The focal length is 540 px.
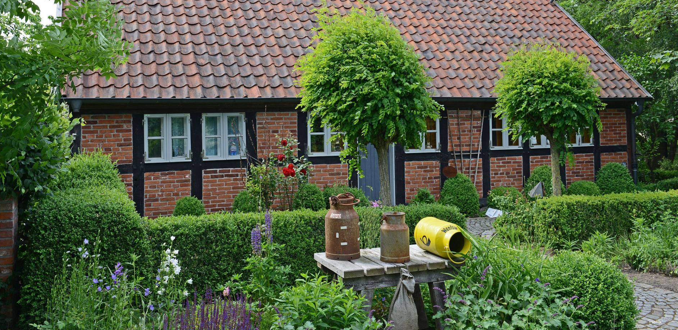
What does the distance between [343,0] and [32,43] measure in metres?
9.42

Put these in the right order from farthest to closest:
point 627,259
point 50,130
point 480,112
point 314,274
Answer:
point 480,112
point 627,259
point 314,274
point 50,130

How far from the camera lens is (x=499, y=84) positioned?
9177mm

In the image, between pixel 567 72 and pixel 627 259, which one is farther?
pixel 567 72

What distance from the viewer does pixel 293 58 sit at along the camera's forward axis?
10396 mm

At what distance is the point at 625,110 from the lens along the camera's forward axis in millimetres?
13160

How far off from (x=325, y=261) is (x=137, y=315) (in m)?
1.56

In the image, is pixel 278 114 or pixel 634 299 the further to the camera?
pixel 278 114

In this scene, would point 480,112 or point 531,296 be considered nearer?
point 531,296

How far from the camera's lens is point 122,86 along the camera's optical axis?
341 inches

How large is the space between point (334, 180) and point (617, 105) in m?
7.54

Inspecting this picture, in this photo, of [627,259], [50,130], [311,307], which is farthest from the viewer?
[627,259]

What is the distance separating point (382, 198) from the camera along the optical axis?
24.6ft

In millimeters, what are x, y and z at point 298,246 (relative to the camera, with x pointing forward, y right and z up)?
(5607, -419, -846)

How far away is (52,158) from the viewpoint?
4520 millimetres

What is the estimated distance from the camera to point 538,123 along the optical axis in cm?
894

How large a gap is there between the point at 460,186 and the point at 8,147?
8798 millimetres

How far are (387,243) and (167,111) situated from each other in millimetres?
6126

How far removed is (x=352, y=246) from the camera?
14.2ft

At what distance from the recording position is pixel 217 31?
10.4m

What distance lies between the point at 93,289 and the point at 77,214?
2.91 feet

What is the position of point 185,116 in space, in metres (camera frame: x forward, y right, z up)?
(9.38, -2.68, 0.84)

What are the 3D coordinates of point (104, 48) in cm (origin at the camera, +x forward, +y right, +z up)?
(348, -152, 75)
